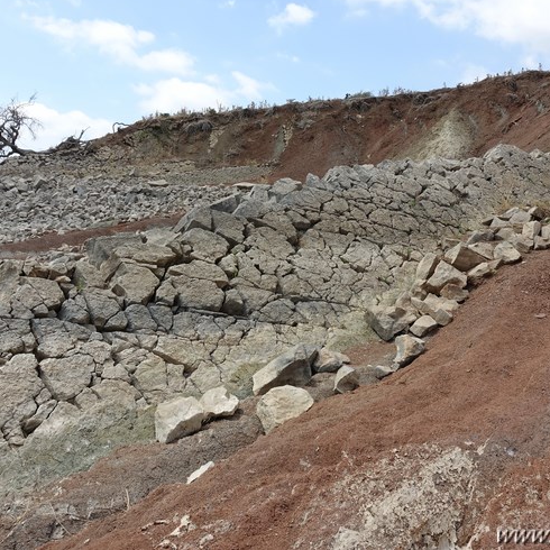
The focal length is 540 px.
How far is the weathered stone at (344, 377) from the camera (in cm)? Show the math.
Edge pixels: (344, 365), (344, 393)
True size ≈ 27.8 cm
Size in pixels = 393 - 365 = 28 px
Distance from the camera = focal length × true size / size in pixels = 540 × 27.8 / 28 = 536.1 cm
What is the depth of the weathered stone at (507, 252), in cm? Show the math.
Edge pixels: (493, 254), (521, 254)
True size ≈ 37.3 cm
Size in pixels = 521 - 493 = 28 px
Distance from the camera = focal length × true size / size in pixels = 540 × 37.3 / 28 = 719.4 cm
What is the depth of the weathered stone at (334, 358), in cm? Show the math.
Edge pixels: (314, 360), (350, 360)
True size ≈ 38.8 cm
Size in pixels = 350 - 314 = 36 px
Distance from the camera = focal length × true size / size in pixels = 540 × 38.8 / 36 = 582.0 cm
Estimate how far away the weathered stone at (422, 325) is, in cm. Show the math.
Edge pixels: (412, 334), (434, 318)
True size ≈ 31.5 cm
Size in pixels = √((434 - 412)² + (334 - 318)²) = 27 px
Distance from the camera = focal length × true size / size in pixels = 540 × 31.5 / 27 = 630.0 cm
